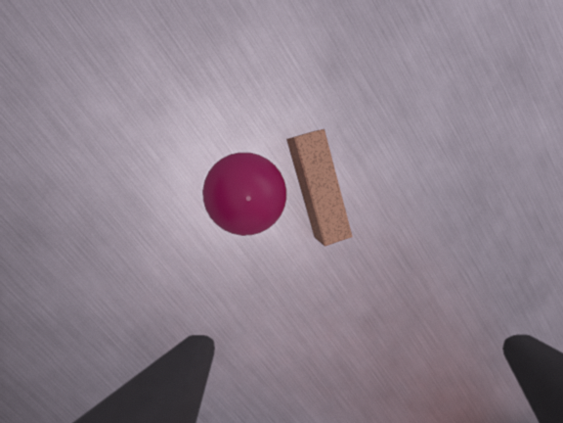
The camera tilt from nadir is 12°.
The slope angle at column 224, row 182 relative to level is 38°.
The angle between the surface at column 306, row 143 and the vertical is 90°.
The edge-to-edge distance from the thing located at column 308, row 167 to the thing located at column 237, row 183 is 10 mm.
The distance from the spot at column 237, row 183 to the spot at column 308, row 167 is 37 mm.
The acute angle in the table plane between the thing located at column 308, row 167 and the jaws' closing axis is 74°.
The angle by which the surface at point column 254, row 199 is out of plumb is 82°.
